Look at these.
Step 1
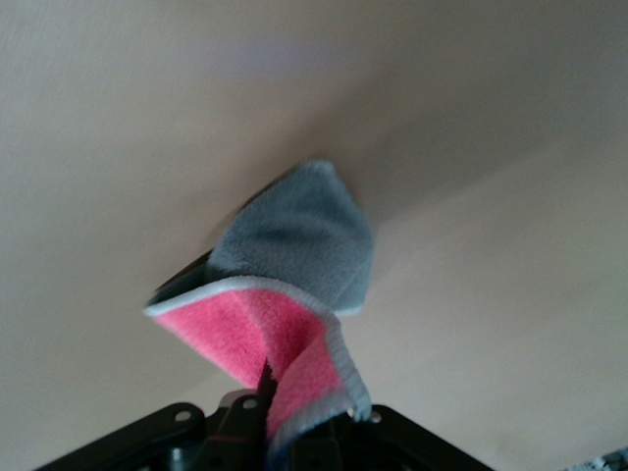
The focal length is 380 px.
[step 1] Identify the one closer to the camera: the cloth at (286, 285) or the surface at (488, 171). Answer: The cloth at (286, 285).
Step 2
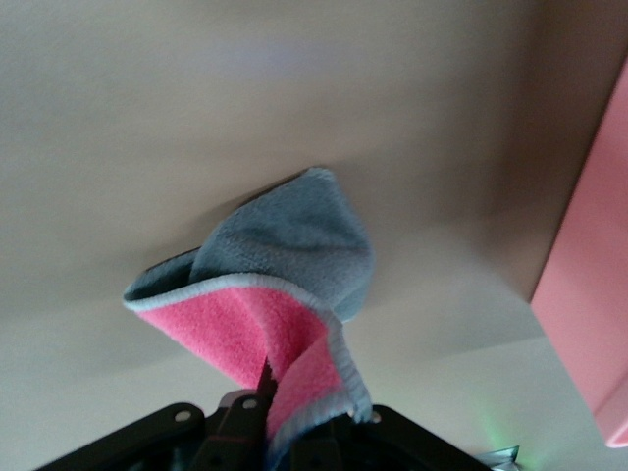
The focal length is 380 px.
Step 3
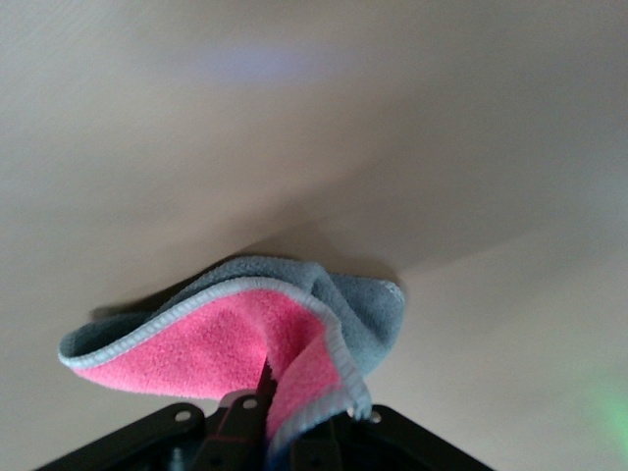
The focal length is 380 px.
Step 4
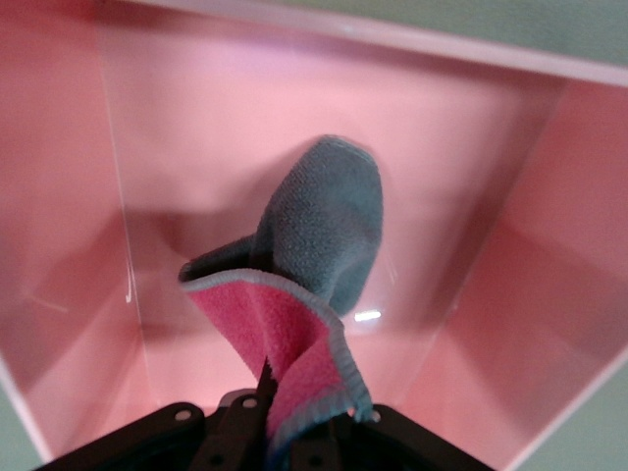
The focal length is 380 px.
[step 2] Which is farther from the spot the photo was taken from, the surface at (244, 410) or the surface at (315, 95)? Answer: The surface at (315, 95).
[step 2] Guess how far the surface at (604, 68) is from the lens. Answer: ~18.4cm.
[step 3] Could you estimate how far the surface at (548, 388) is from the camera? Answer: ~28.3cm.
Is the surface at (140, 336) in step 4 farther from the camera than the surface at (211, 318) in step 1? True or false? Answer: True.
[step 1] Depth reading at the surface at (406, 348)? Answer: ~30.5cm.
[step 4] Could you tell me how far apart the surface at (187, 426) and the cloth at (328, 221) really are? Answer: ~10.2cm.
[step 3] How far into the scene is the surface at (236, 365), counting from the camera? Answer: ~16.9cm.
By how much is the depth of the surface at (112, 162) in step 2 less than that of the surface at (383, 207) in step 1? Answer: 3.7cm.
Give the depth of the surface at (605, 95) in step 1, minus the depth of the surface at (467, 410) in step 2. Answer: -22.2cm.
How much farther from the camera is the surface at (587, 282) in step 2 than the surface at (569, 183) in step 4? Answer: 3.9cm.
